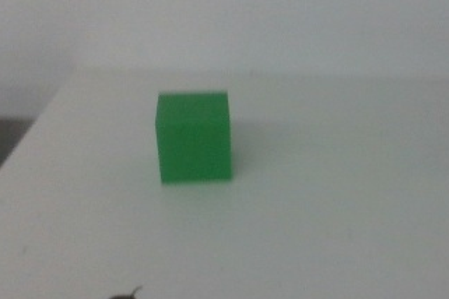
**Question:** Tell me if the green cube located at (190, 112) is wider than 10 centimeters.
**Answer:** no

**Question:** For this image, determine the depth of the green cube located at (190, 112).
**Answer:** I'd say 0.440 meters.

